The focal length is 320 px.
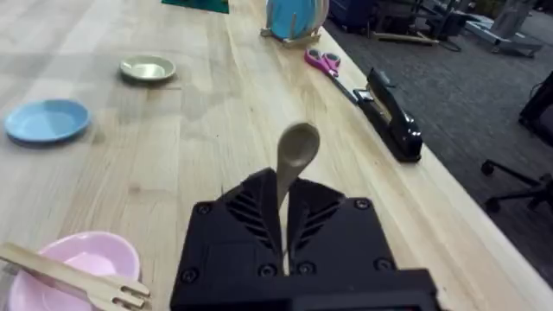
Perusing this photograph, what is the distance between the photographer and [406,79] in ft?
9.99

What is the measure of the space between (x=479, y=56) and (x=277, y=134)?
15.323 ft

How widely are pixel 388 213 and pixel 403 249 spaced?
46 mm

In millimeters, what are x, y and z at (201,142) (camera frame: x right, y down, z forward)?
(-96, -11, 386)

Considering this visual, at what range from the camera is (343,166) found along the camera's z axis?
406 millimetres

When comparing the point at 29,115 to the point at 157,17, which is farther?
the point at 157,17

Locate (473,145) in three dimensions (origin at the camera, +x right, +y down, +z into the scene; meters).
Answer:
(1.413, -0.040, 2.314)

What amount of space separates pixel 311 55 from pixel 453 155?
6.145 ft

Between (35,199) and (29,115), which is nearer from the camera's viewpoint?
(35,199)

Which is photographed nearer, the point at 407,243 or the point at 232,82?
the point at 407,243

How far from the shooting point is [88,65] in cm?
47.1

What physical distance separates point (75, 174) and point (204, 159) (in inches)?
4.98

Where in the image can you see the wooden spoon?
(295, 155)

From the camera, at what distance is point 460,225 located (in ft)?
1.20

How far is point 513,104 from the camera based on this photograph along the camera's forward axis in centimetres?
307.6

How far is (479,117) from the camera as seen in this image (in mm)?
2697

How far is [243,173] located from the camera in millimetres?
359

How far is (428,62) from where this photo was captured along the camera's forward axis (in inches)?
139.08
